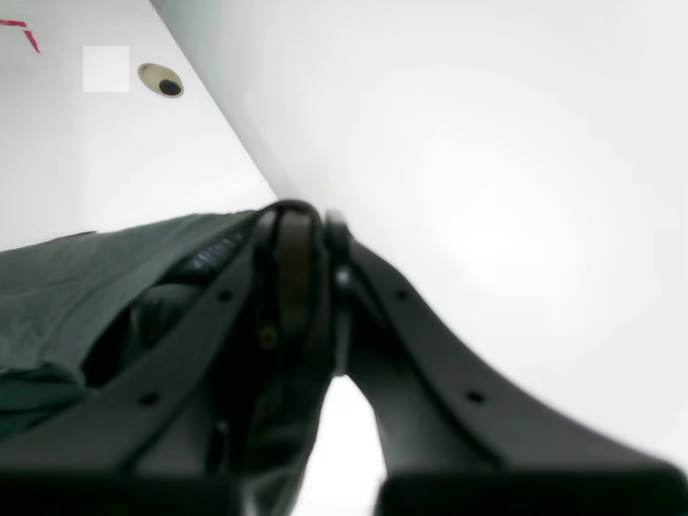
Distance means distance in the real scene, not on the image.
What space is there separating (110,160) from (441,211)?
448 millimetres

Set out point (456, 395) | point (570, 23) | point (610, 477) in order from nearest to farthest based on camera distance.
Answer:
point (610, 477), point (456, 395), point (570, 23)

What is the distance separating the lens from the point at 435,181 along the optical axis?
1.810ft

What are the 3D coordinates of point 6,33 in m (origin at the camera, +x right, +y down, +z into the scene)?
(-0.441, -0.294, 0.474)

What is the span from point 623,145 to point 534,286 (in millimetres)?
184

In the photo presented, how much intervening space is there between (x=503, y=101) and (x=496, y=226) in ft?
0.498

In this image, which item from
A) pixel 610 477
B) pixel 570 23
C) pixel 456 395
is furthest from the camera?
pixel 570 23

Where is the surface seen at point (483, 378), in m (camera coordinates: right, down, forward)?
(0.023, 0.020, 0.066)

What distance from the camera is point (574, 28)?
434 millimetres

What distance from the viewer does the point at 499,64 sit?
1.562 ft

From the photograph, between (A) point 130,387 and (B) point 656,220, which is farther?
(B) point 656,220

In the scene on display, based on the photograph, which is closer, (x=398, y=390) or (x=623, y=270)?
(x=398, y=390)

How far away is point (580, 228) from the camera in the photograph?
483mm

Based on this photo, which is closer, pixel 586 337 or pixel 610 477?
pixel 610 477

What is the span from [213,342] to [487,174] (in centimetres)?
50.5

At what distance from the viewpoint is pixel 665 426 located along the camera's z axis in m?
0.494

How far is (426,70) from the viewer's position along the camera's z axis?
1.701 ft

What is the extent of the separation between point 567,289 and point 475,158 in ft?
0.647

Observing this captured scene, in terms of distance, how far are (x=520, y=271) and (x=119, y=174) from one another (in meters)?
0.535

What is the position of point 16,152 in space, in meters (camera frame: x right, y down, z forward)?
(-0.371, -0.120, 0.414)

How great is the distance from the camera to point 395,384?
78mm

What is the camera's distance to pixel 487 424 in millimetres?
57

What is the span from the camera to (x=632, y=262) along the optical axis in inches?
18.39
